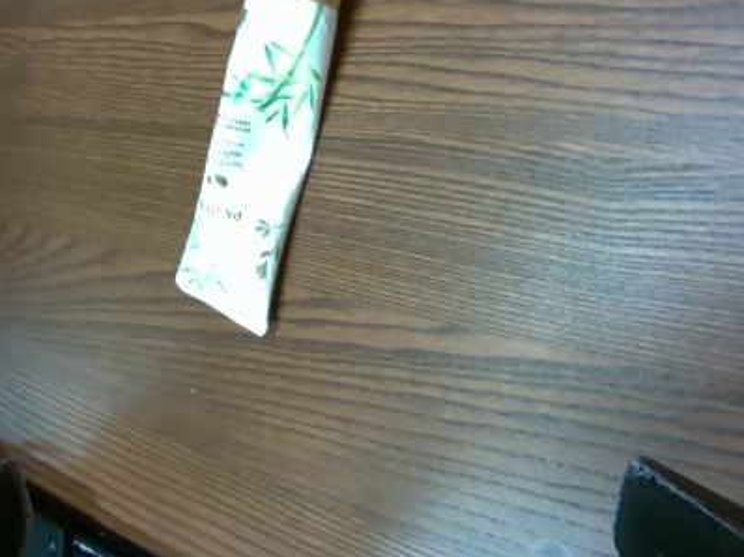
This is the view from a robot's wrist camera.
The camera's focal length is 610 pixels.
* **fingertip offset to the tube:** 3cm to the left / 2cm up / 26cm forward
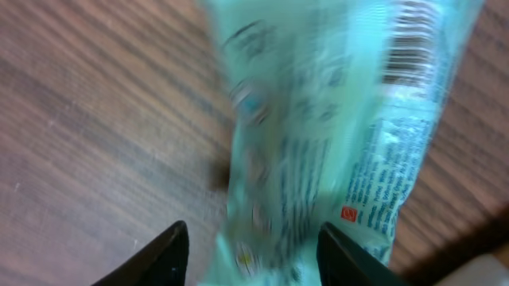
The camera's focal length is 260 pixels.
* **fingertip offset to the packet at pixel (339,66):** 3cm to the right / 6cm up / 2cm forward
